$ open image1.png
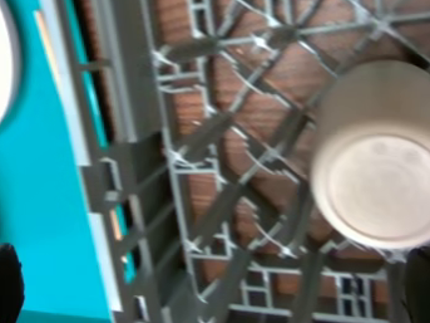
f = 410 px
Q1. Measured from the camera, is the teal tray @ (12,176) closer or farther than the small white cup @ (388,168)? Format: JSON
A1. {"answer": "farther"}

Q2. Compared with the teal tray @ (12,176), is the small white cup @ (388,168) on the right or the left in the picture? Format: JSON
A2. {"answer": "right"}

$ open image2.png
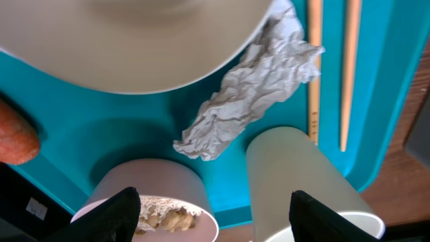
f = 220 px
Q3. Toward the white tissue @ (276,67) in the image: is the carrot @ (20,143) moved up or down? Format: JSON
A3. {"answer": "up"}

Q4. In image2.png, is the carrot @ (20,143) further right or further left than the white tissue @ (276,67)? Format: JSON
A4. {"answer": "left"}

